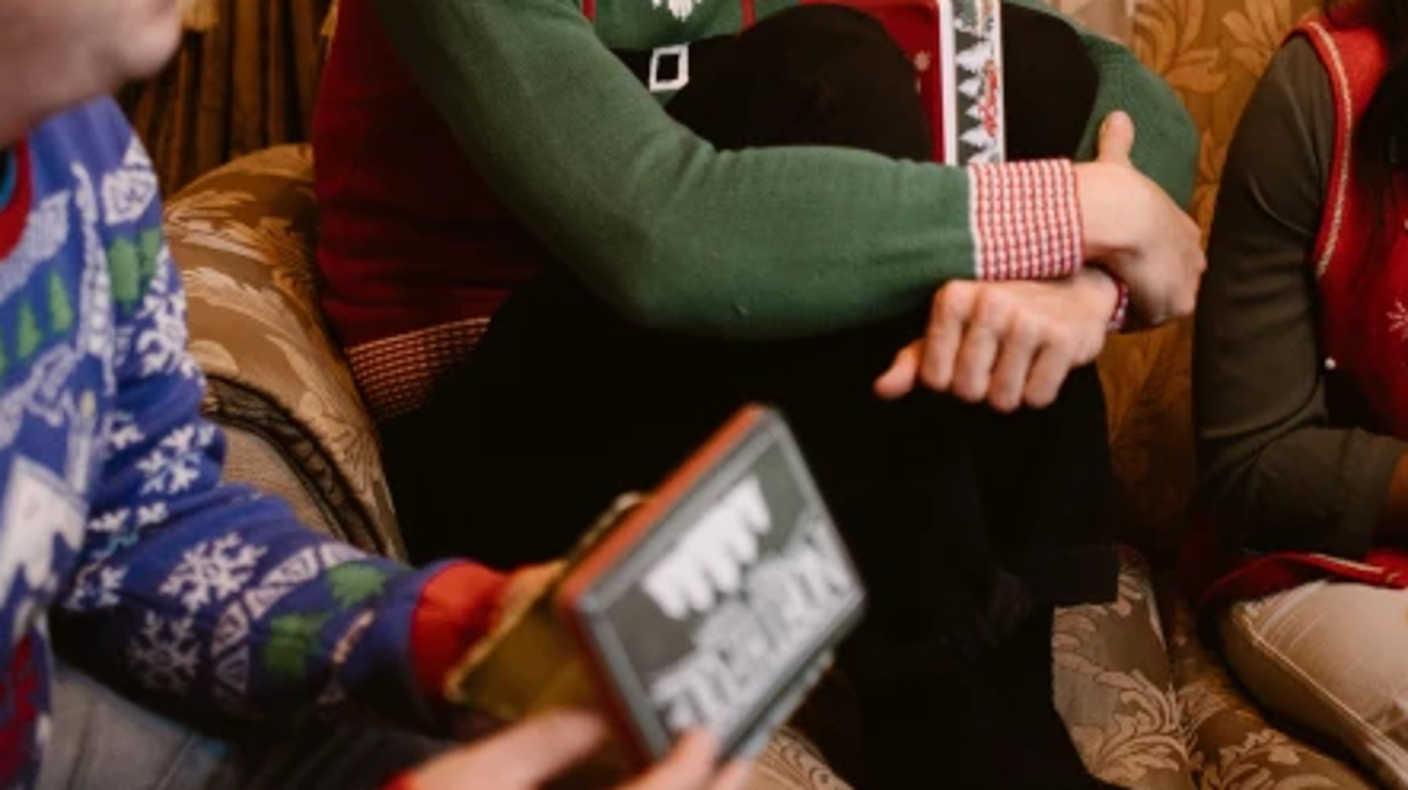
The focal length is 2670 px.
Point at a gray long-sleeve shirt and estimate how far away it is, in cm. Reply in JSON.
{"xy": [1355, 466], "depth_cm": 177.1}
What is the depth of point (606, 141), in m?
1.583
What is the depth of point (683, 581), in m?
1.128
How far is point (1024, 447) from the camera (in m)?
1.648
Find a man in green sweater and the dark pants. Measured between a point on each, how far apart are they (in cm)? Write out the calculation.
Man in green sweater: at (747, 176), depth: about 155.7 cm
Dark pants: at (868, 453), depth: about 156.0 cm
Gap in the image plane: about 17.7 cm
Depth gap = 156.0 - 155.7 = 0.3 cm
Total distance = sqrt(gap in the image plane^2 + depth gap^2) = sqrt(17.7^2 + 0.3^2) = 17.7 cm
